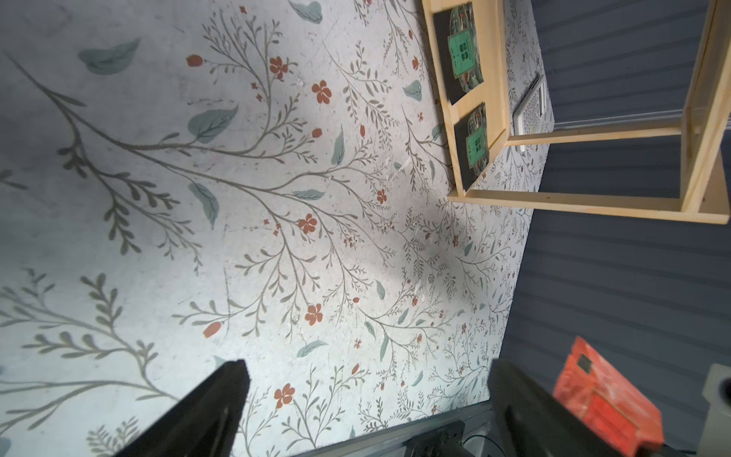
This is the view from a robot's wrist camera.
[request] depth of point column 455, row 226
[reply] 381mm
[request] Taking 600mm as the threshold, is point column 530, row 200 beyond it from the camera? (yes/no)
[reply] no
[request] How far are point column 112, row 395 and point column 328, row 293 from each other?
[reply] 140mm
[request] How far does the camera sit from point column 629, row 397?
[reply] 162mm
